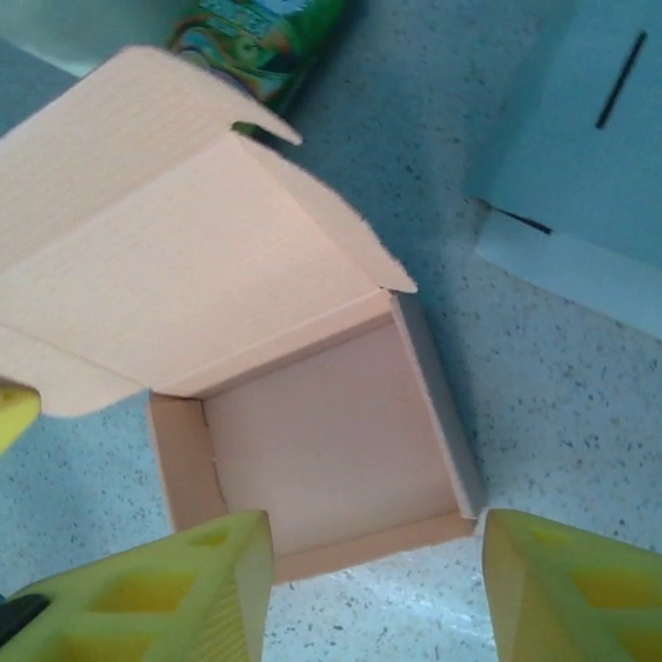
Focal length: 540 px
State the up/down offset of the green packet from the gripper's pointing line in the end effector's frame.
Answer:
Up: 86 millimetres
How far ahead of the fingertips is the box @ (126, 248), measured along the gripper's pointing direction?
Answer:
117 millimetres
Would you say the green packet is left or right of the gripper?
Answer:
Left
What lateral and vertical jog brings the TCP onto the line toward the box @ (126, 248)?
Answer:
Left: 88 millimetres, up: 15 millimetres
